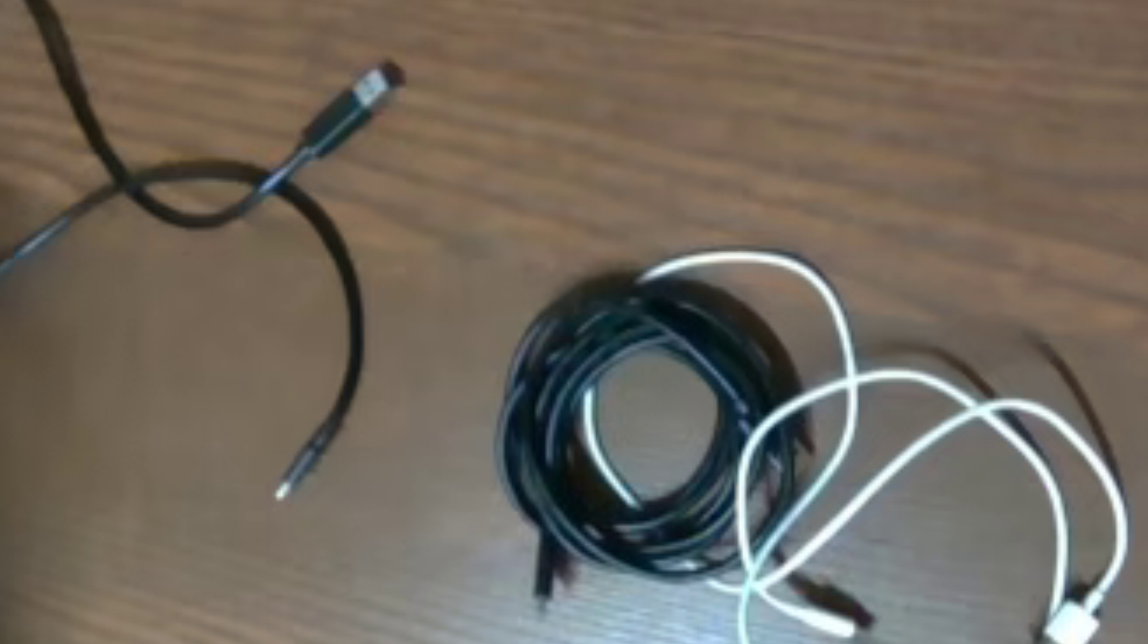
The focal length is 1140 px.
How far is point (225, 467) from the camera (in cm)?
46.4
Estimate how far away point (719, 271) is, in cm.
40.4
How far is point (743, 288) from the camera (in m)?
0.403
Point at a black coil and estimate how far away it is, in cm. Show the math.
Location: (666, 533)
Edge pixels: (631, 276), (666, 579)
Size in the image = √((666 - 631)² + (579 - 276)²) = 305 px
True size ≈ 11.0 cm
Distance = focal length · true size / size in the image = 1140 · 11.0 / 305 = 41.1 cm
